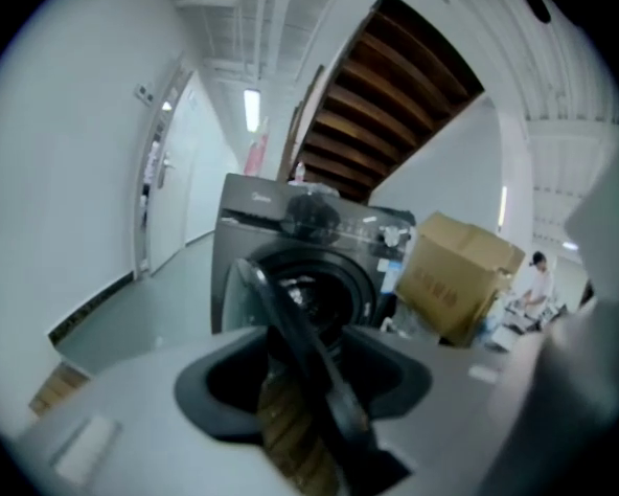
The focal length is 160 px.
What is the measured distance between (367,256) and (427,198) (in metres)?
1.593

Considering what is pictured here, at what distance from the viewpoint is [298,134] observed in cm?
171.1

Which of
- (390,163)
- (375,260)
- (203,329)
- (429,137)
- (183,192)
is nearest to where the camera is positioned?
(375,260)

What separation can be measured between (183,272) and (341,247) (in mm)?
1651

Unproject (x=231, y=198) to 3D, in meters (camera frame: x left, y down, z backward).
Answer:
(0.191, -0.123, -0.352)

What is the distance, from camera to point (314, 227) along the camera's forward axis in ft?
1.295

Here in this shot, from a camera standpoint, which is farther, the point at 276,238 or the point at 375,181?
the point at 375,181

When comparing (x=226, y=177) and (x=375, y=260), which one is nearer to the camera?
(x=226, y=177)

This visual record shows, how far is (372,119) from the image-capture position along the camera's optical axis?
1.256 metres

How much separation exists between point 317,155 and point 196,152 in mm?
1565

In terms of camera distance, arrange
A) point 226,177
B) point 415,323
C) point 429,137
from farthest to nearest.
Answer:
point 429,137 > point 415,323 > point 226,177

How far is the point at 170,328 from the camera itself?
70.2cm

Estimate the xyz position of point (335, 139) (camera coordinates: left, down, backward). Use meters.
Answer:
(-0.300, -1.235, -1.583)

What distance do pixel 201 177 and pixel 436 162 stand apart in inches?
121.52

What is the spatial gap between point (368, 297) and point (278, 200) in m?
0.406

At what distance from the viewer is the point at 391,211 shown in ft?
4.452

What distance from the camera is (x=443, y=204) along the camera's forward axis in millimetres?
1278

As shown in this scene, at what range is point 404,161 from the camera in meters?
1.653

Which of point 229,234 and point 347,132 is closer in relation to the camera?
point 229,234

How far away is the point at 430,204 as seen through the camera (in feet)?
4.649

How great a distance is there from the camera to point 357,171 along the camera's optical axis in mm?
1995

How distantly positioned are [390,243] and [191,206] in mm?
2469

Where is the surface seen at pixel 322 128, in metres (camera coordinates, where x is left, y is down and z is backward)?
(-0.147, -1.256, -1.418)
